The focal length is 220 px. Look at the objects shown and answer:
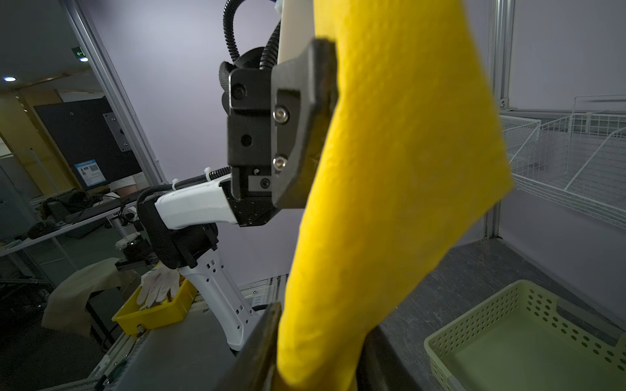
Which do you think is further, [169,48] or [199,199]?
[169,48]

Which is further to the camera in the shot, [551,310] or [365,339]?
[551,310]

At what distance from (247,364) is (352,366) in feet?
0.112

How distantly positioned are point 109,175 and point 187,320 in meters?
0.501

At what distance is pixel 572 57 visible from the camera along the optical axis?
458mm

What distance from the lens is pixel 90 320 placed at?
4.307ft

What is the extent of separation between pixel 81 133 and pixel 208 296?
24.69 inches

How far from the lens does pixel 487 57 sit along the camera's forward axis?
611 mm

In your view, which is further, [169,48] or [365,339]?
[169,48]

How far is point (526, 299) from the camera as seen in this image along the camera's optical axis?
48.9 cm

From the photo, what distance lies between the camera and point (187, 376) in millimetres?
562

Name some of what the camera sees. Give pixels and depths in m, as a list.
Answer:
- pale green perforated basket (508, 338): 0.472 m

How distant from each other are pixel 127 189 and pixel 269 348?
2.964 feet

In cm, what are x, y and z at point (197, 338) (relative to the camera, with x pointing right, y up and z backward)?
(-35.5, -42.3, -65.5)

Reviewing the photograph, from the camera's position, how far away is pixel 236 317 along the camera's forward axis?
0.419 metres

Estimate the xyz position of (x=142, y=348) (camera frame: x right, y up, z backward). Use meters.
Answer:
(-0.530, -0.457, -0.666)

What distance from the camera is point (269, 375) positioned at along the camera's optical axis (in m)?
0.069

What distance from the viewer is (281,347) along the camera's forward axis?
2.64 inches
